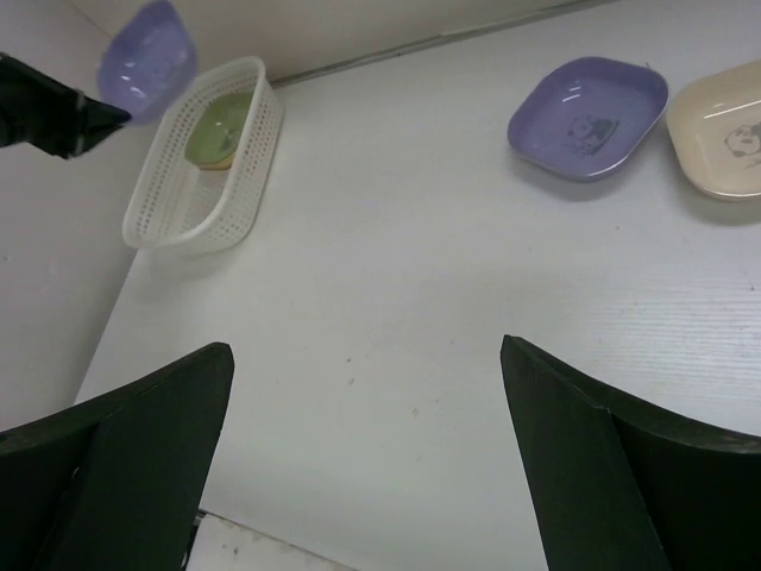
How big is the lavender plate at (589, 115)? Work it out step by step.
True span ≈ 14.6 cm
Edge pixels: (544, 169), (629, 63)
Apparent span = √((629 − 544)² + (169 − 63)²) = 136 px
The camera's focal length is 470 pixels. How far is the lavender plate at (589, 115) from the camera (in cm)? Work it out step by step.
Distance = focal length × true span ÷ apparent span = 470 × 14.6 ÷ 136 = 50.5 cm
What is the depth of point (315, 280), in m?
0.628
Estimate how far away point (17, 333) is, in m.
0.738
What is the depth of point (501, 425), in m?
0.445
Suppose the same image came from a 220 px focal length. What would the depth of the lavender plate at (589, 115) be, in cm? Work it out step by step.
Distance = focal length × true span ÷ apparent span = 220 × 14.6 ÷ 136 = 23.6 cm
